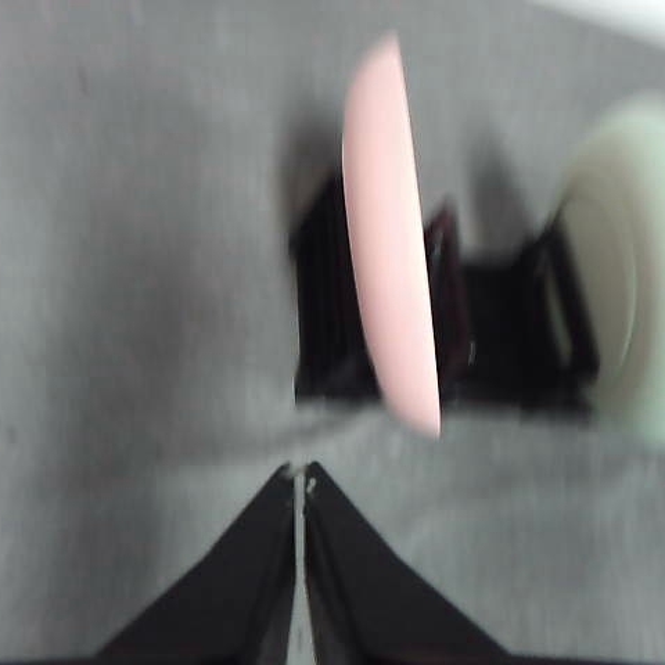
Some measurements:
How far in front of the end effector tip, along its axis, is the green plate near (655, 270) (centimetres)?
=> approximately 17.2 centimetres
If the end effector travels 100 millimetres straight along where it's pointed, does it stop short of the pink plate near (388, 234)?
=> yes
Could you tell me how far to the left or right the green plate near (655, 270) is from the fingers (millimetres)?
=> 160 millimetres to the right
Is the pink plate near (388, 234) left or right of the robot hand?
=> right
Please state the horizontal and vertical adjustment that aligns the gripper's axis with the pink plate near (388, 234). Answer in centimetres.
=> 3.4 centimetres to the right, 2.0 centimetres up
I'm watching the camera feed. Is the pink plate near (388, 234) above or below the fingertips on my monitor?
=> above
